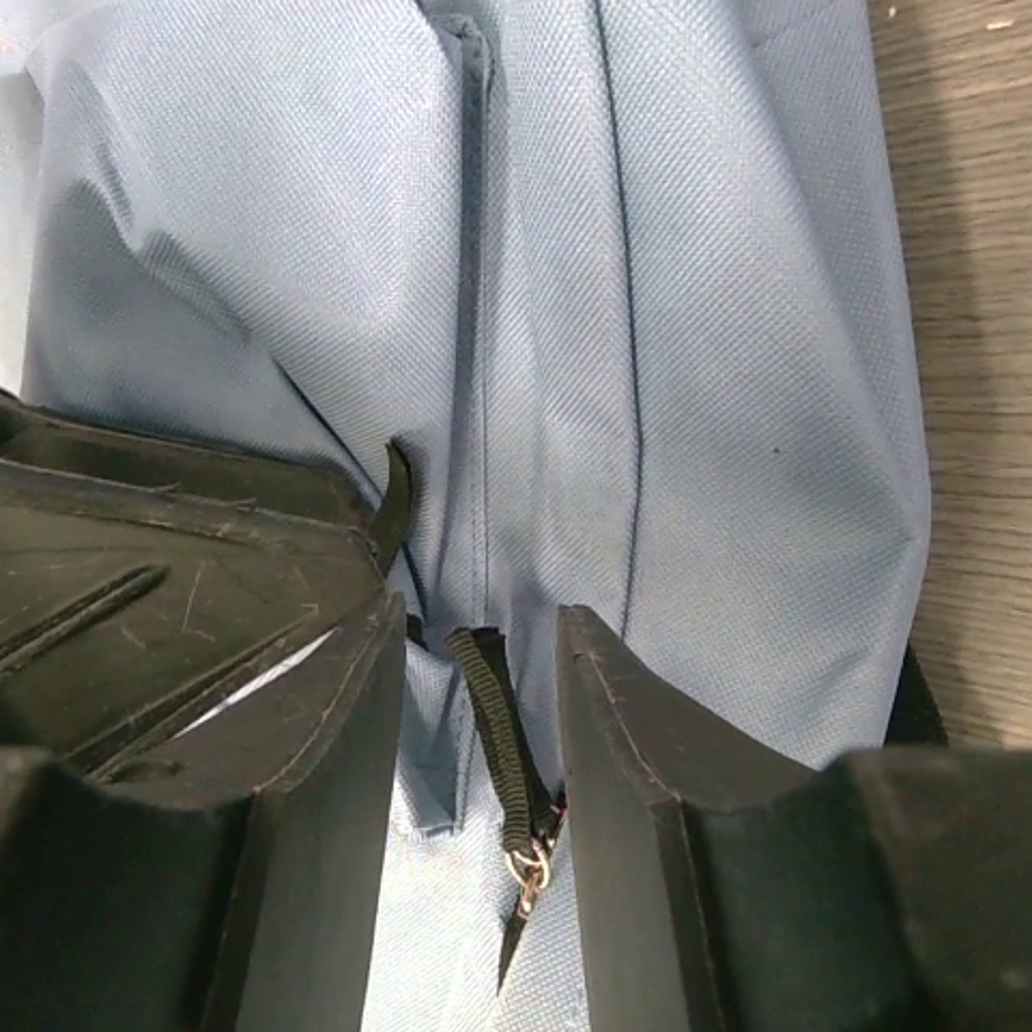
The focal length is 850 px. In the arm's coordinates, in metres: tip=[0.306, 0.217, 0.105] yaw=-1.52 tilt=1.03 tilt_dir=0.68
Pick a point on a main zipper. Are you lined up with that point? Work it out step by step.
Main zipper: at (529, 833)
Going straight down, the gripper lands at: (590, 591)
Offset right in the image ≈ -0.006 m
Offset up in the image ≈ -0.050 m
Image right, in the arm's axes = (cos(yaw), sin(yaw)) = (cos(-1.52), sin(-1.52)) = (0.051, -0.999)
Image up, in the arm's axes = (-sin(yaw), cos(yaw)) = (0.999, 0.051)
Move = offset right · image right + offset up · image up = -0.006 · (0.051, -0.999) + (-0.050) · (0.999, 0.051) = (-0.050, 0.003) m
New position = tip + move = (0.306, 0.217) + (-0.050, 0.003) = (0.256, 0.220) m
Length of the move = √((-0.050)² + 0.003²) = 0.050 m
Lined up (within 0.02 m)? 0.050 ≥ 0.02, so no
